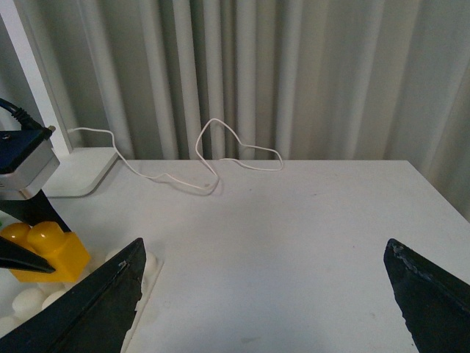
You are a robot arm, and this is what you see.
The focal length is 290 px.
Along the tool axis, the yellow block @ column 62, row 249 sits beyond the tool tip by 112 mm.
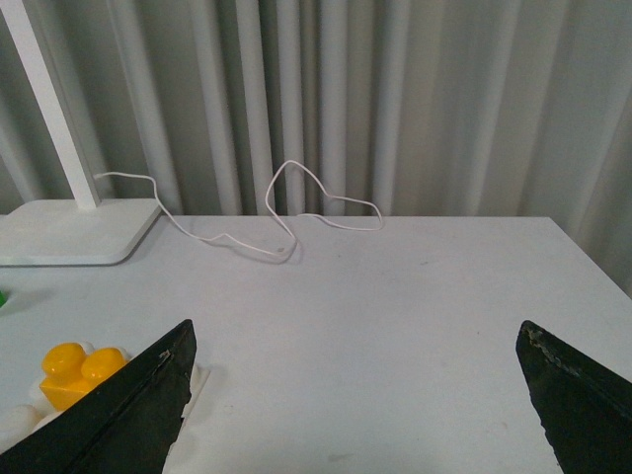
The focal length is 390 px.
Along the tool axis, the yellow block @ column 73, row 372 sits beyond the tool tip by 121 mm.
